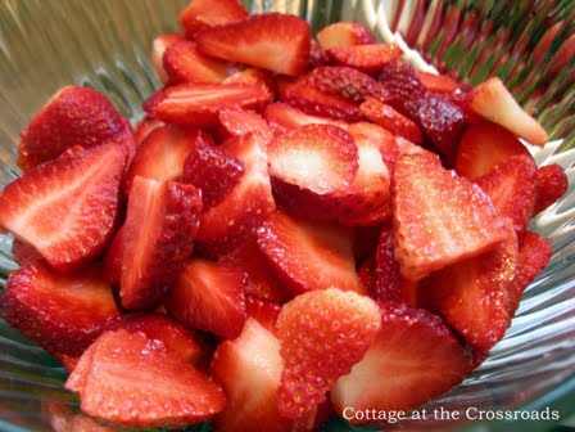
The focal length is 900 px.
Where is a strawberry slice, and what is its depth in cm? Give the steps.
Pixel: (141, 386)
Edge pixels: (77, 368), (223, 405)
Apparent size = √((223 - 77)² + (405 - 368)²) = 151 px
Actual size ≈ 3.5 cm
Distance from the camera = focal length · actual size / apparent size = 900 · 3.5 / 151 = 20.9 cm
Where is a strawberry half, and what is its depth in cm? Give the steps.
Pixel: (403, 364)
Edge pixels: (335, 409), (452, 333)
Apparent size = √((452 - 335)² + (409 - 333)²) = 140 px
Actual size ≈ 3.4 cm
Distance from the camera = focal length · actual size / apparent size = 900 · 3.4 / 140 = 21.9 cm
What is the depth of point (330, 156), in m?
0.24
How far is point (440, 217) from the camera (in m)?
0.22
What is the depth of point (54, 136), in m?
0.28
